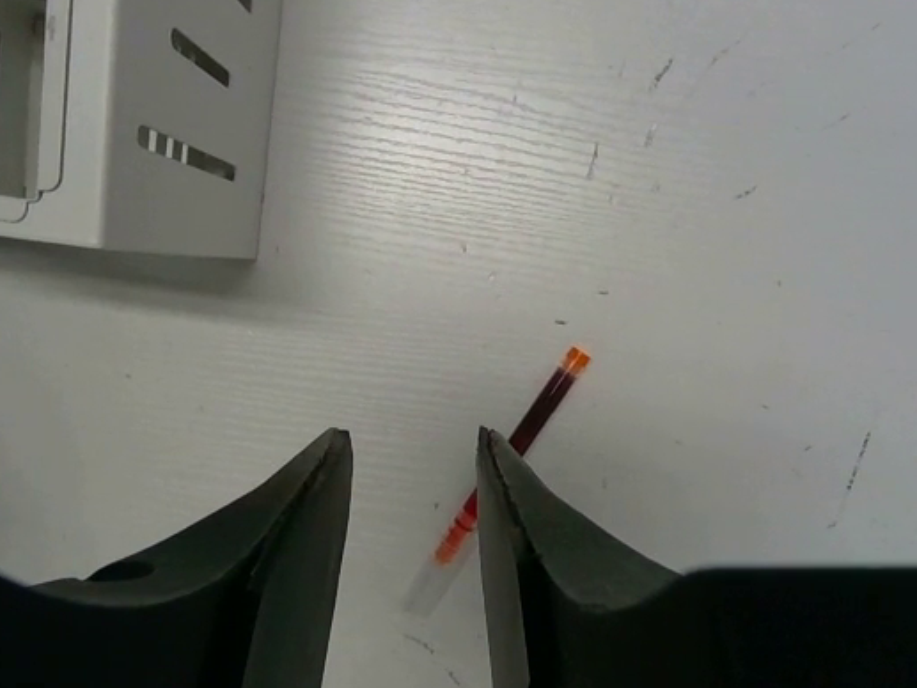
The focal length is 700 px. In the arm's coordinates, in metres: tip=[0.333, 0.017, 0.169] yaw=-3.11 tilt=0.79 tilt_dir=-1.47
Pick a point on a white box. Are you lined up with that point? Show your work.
White box: pixel (96, 64)
Where the gripper would land if lowered straight down: (455, 370)
Error right in the image ≈ -0.083 m
Error up in the image ≈ 0.090 m
Image right, in the arm's axes = (cos(yaw), sin(yaw)) = (cos(-3.11), sin(-3.11)) = (-1.000, -0.032)
Image up, in the arm's axes = (-sin(yaw), cos(yaw)) = (0.032, -1.000)
Move = error right × image right + error up × image up = -0.083 × (-1.000, -0.032) + 0.090 × (0.032, -1.000) = (0.086, -0.087) m
Goal = tip + move = (0.333, 0.017) + (0.086, -0.087) = (0.419, -0.070) m
Length of the move = √(0.086² + (-0.087)²) = 0.122 m
Lined up (within 0.02 m)? 0.122 ≥ 0.02, so no
